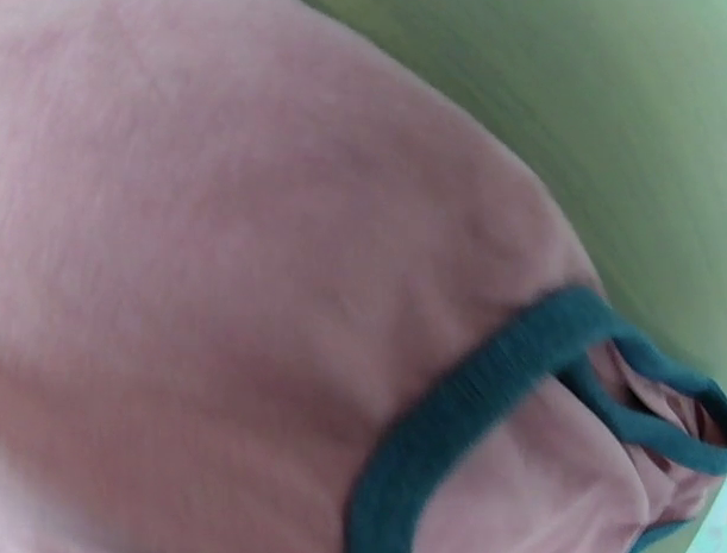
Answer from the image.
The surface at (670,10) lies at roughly 16.4 centimetres from the camera.
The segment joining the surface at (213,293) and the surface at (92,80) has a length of 4.5 centimetres.
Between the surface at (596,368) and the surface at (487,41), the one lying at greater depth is the surface at (596,368).
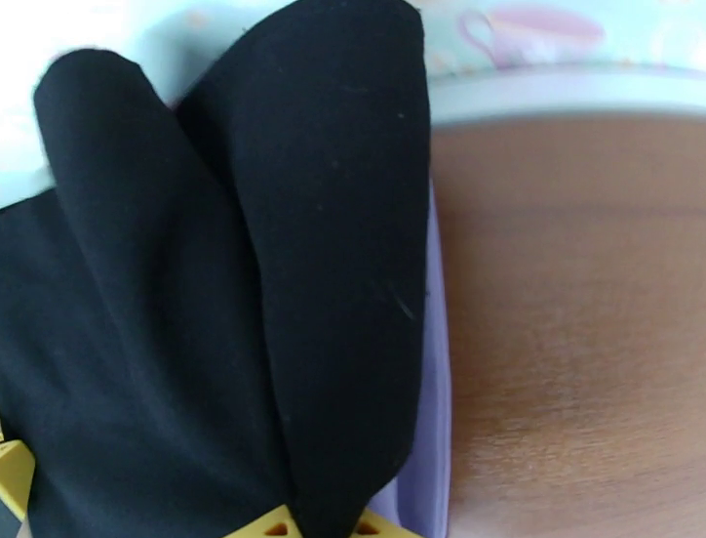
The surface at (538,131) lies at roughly 13.3 centimetres from the camera.
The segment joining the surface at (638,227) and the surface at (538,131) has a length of 5.0 centimetres.
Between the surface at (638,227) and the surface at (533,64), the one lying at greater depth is the surface at (533,64).
